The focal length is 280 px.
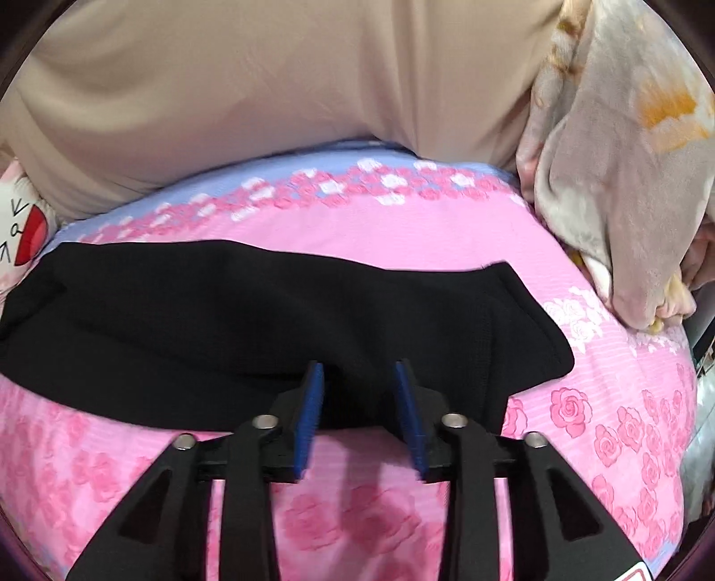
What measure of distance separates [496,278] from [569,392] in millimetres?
124

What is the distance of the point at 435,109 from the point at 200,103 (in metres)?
0.37

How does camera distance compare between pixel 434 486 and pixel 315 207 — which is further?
pixel 315 207

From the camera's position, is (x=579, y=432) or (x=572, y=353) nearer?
(x=579, y=432)

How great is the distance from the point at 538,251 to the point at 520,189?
0.16 m

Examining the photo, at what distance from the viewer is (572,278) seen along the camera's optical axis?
256 mm

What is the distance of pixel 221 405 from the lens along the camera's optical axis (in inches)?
6.37

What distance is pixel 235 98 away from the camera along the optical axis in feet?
1.00

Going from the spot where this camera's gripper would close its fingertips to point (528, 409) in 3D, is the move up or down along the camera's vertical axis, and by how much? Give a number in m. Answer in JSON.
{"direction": "down", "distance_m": 0.043}

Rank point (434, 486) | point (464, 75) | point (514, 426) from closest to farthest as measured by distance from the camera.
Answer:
1. point (434, 486)
2. point (514, 426)
3. point (464, 75)

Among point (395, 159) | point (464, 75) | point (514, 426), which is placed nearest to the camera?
point (514, 426)

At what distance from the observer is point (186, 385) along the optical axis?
166 mm

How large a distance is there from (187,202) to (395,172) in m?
0.36

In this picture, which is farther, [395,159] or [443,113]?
[395,159]

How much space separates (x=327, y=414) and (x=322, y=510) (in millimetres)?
62

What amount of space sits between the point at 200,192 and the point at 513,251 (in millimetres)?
499

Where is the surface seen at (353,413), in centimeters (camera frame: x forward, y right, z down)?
(15.8, -0.3, 6.8)

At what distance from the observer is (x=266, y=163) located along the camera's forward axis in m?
0.44

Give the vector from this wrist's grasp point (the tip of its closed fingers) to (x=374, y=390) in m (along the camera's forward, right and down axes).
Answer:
(0.026, 0.008, 0.016)

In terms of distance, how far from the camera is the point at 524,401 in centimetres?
16.8

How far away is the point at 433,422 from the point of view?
0.08m

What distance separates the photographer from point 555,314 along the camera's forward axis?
219 mm

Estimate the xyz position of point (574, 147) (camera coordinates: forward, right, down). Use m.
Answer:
(0.235, 0.279, -0.198)

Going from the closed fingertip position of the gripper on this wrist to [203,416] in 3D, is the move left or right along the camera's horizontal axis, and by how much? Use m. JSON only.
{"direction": "left", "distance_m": 0.107}

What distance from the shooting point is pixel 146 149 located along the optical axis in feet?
1.09

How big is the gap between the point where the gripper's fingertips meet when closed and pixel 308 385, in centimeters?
3.8

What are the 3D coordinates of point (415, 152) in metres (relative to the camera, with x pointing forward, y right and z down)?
(0.423, 0.097, -0.255)
